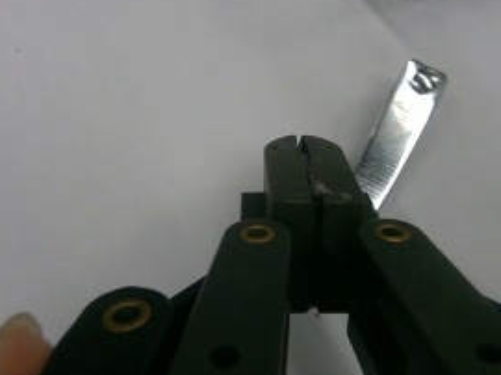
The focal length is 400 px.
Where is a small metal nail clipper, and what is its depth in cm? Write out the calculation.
Pixel: (399, 127)
Endpoints: (376, 124), (415, 143)
Size in pixels = sqrt((415 - 376)^2 + (143 - 124)^2) = 43 px
Real size ≈ 1.2 cm
Depth = focal length * real size / size in pixels = 400 * 1.2 / 43 = 11.2 cm
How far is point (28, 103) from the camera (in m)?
0.121
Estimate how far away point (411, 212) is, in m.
0.111
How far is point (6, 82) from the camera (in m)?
0.123
